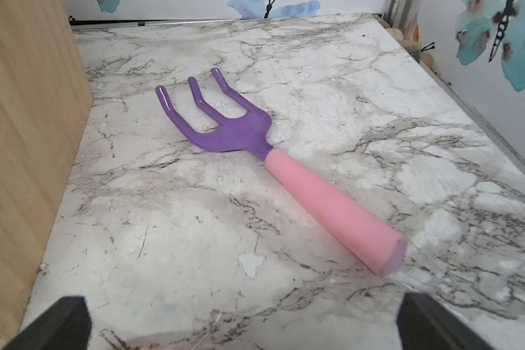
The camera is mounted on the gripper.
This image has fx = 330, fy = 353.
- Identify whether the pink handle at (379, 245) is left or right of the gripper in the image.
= right
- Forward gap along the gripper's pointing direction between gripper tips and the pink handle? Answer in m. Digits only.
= 0.077
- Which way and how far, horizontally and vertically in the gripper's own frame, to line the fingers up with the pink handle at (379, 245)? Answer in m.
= 0.080 to the right / 0.051 down
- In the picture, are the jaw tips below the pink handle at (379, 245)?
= yes
